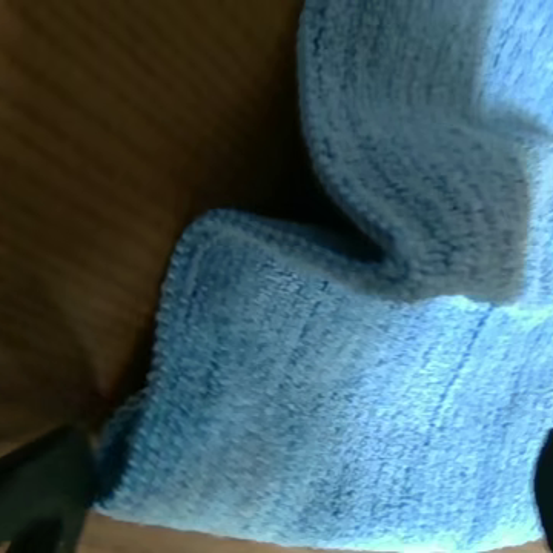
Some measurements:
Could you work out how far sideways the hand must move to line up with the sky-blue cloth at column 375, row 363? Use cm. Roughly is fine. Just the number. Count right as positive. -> 2
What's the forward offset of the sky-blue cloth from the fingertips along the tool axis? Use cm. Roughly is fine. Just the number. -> 5
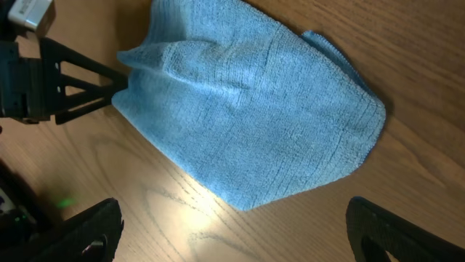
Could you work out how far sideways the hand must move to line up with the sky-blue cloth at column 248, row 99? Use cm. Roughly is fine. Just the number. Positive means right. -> 2
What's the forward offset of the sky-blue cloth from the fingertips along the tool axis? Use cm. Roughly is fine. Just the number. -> 19
